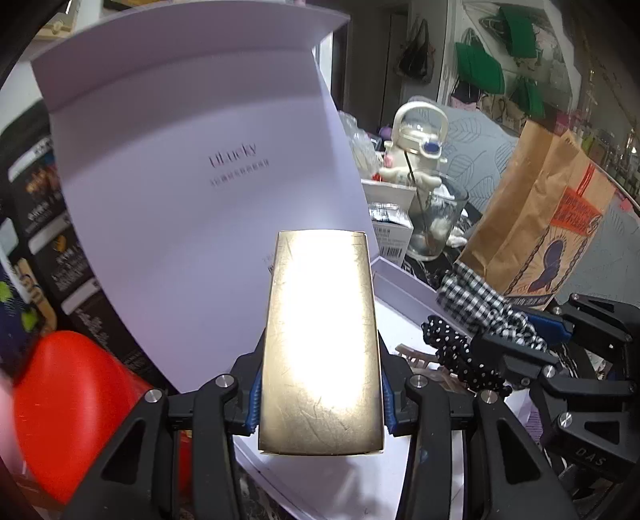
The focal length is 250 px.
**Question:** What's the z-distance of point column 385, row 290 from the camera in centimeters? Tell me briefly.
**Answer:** Depth: 26.8 centimetres.

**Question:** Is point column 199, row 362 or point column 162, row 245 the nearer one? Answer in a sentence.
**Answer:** Point column 162, row 245 is closer.

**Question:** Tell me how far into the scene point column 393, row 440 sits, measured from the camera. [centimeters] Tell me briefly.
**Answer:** 17.2 centimetres, roughly.

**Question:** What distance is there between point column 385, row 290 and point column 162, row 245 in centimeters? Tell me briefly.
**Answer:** Around 22.4 centimetres, point to point.

